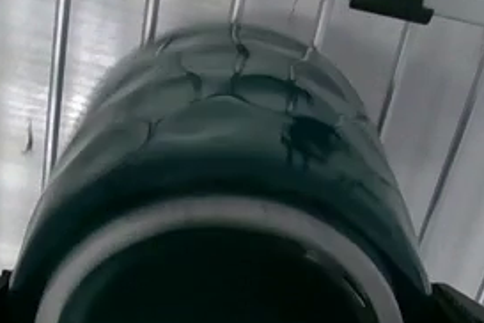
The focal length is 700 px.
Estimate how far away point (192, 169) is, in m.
0.114
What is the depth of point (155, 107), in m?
0.134
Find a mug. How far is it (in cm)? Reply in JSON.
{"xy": [220, 279], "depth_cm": 11.8}
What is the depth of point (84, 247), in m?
0.116
